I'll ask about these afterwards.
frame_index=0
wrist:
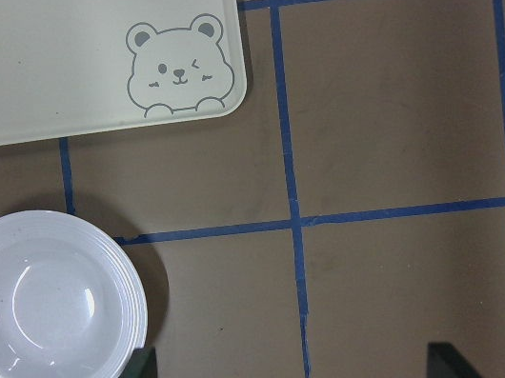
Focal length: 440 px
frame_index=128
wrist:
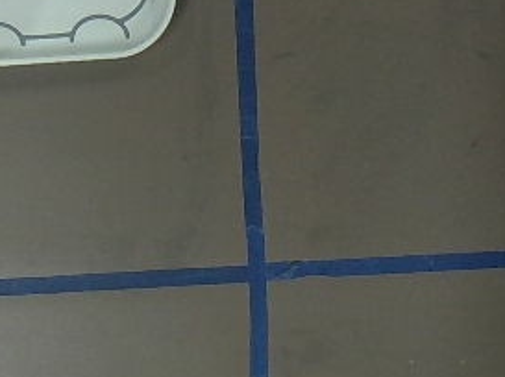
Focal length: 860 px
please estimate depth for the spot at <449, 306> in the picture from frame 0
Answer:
Approximately 485mm
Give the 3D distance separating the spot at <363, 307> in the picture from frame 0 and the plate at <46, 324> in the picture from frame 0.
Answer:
Approximately 354mm
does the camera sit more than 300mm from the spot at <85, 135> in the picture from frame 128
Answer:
Yes
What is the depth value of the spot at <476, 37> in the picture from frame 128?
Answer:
Approximately 485mm
